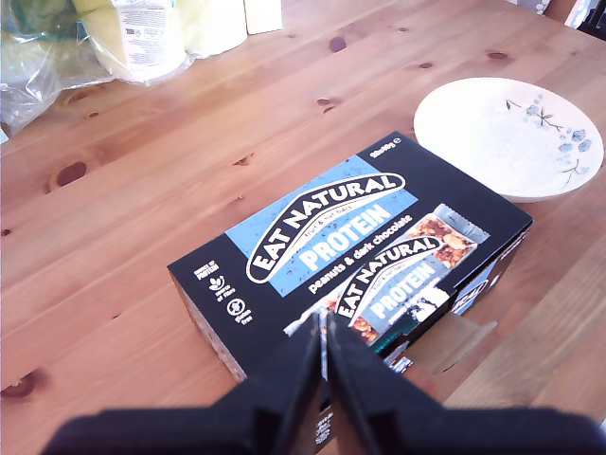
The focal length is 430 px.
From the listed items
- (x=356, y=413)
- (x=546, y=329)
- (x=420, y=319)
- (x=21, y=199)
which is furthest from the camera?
(x=21, y=199)

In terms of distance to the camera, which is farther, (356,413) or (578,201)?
(578,201)

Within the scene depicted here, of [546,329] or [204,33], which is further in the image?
[204,33]

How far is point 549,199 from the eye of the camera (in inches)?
17.10

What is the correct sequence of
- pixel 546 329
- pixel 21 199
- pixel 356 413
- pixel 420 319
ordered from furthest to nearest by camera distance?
pixel 21 199
pixel 546 329
pixel 420 319
pixel 356 413

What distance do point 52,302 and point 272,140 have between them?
29.3 cm

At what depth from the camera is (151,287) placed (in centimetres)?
40.2

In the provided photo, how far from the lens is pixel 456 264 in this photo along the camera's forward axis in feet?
0.980

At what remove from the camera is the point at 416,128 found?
48.0 centimetres

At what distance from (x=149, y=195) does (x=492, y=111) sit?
16.43 inches

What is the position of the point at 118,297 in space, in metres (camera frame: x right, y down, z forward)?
(-0.176, 0.059, 0.396)

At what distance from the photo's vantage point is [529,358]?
35.0 centimetres

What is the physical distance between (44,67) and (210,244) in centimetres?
38.8

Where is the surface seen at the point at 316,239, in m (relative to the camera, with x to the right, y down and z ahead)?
(0.005, 0.005, 0.317)

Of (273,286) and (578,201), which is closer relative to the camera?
(273,286)

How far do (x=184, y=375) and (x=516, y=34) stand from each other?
0.685 metres

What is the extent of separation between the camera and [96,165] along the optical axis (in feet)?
1.668

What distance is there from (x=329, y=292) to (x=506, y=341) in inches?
6.86

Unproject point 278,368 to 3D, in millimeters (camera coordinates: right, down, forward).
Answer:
(-7, 30, 95)

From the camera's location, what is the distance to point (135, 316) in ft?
1.258

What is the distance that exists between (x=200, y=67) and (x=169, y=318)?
1.350 feet

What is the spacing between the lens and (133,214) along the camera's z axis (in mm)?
459

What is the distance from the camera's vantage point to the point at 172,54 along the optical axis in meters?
0.570
